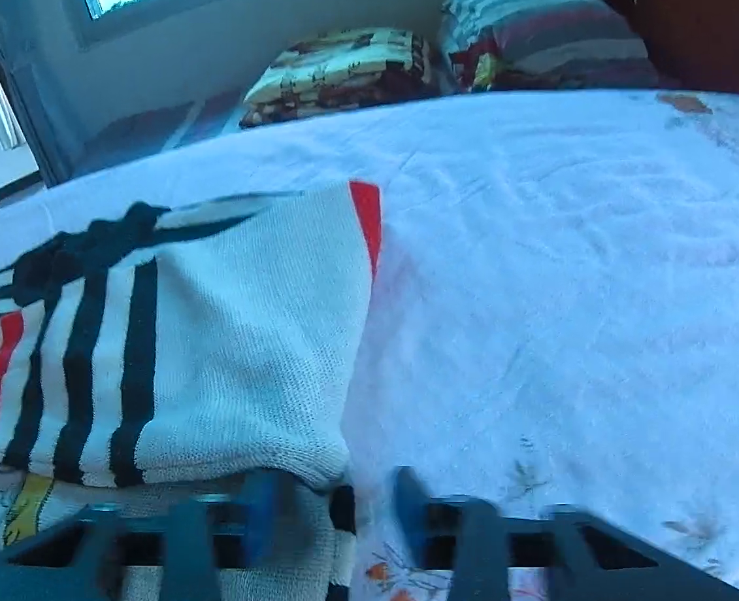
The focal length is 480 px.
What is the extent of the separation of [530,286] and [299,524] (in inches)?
6.22

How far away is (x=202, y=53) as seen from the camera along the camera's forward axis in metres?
1.618

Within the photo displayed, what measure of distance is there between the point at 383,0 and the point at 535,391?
1762 mm

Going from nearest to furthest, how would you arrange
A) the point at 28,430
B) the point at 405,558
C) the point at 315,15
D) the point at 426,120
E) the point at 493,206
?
the point at 405,558, the point at 28,430, the point at 493,206, the point at 426,120, the point at 315,15

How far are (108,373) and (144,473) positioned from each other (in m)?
0.071

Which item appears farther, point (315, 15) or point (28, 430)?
point (315, 15)

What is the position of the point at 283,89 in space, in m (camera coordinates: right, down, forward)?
(-0.207, -0.545, 1.156)

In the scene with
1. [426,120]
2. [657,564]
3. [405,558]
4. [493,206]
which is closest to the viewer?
[657,564]

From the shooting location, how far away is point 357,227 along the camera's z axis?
25.7cm

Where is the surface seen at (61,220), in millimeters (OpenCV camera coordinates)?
(-306, -90, 419)

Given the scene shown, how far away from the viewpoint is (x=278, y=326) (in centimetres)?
20.7

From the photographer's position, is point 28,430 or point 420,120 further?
point 420,120

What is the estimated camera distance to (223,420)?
17.0 centimetres

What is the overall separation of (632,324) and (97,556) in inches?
8.75

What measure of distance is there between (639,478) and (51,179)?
222.7cm

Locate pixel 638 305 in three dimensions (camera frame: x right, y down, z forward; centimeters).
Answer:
(13.1, -0.1, 21.2)

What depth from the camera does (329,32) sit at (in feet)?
5.109

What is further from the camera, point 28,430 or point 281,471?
point 28,430

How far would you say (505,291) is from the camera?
23.6cm

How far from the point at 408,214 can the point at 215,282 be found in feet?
0.408

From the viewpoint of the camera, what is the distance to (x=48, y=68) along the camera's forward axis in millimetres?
1521

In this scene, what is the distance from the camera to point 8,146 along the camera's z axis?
2964mm

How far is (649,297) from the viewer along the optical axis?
0.707 ft
